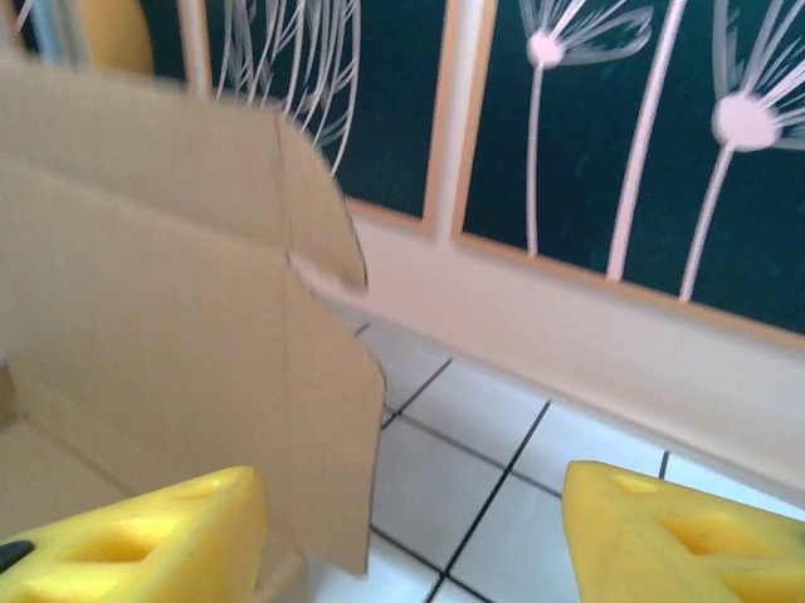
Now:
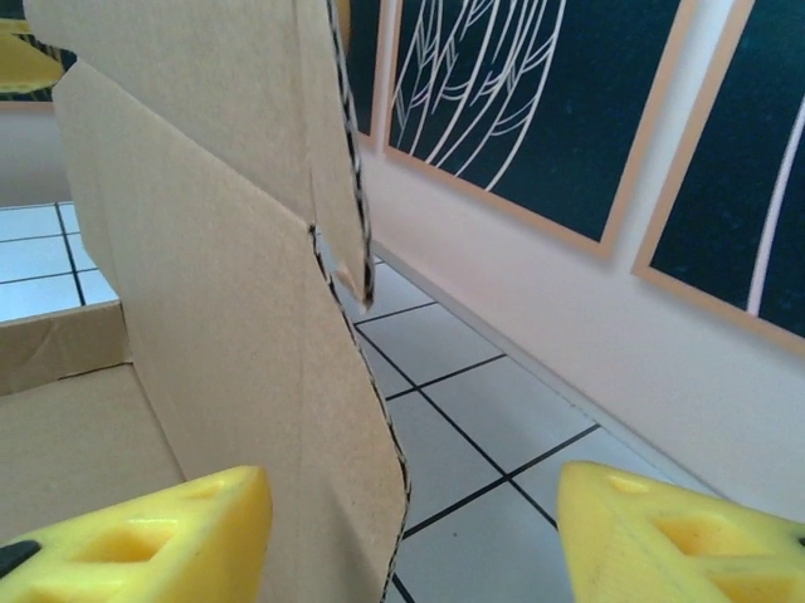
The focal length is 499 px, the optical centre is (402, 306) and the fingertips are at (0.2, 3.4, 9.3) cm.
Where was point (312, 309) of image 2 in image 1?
[295, 318]
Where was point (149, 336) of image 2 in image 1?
[66, 378]
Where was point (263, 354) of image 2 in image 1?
[239, 365]
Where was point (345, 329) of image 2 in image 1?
[337, 328]
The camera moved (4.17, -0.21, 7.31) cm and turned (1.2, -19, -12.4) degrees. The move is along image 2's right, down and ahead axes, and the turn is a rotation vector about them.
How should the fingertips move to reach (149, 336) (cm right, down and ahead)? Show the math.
Match in image 1: (66, 378)
Lens distortion: small
Without the rotation = (66, 378) rotated by (-1.2, 19, 12.4) degrees = (260, 330)
Disparity in x = 260 - 149 = 111 px
Pixels from centre = 260 - 402 = -142 px
Depth = (focal length * move right - pixels from centre * move ahead) / disparity = (499 * 4.17 - (-142) * 7.31) / 111 = (2080.83 - (-1038.02)) / 111 = 3118.85 / 111 = 28.1 cm
Right of the camera ~ -14.4 cm
Down from the camera ~ 1.7 cm
Offset = (right, down, depth) - fingertips = (-14.4, 1.7, 28.1) - (0.2, 3.4, 9.3) = (-14.6, -1.7, 18.8) cm
Is that point where the fingertips would close? no
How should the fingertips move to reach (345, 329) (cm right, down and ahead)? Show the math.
Match in image 1: (337, 328)
Lens distortion: small
Without the rotation = (337, 328) rotated by (-1.2, 19, 12.4) degrees = (498, 342)
Disparity in x = 498 - 345 = 153 px
Pixels from centre = 498 - 402 = 96 px
Depth = (focal length * move right - pixels from centre * move ahead) / disparity = (499 * 4.17 - 96 * 7.31) / 153 = (2080.83 - 701.76) / 153 = 1379.07 / 153 = 9.0 cm
Right of the camera = (x - centre x) * depth / focal length = (345 - 402) * 9.0 / 499 = -1.0 cm
Down from the camera = (y - centre y) * depth / focal length = (329 - 306) * 9.0 / 499 = 0.4 cm
Offset = (right, down, depth) - fingertips = (-1.0, 0.4, 9.0) - (0.2, 3.4, 9.3) = (-1.2, -3.0, -0.3) cm
Is that point where the fingertips would close? no
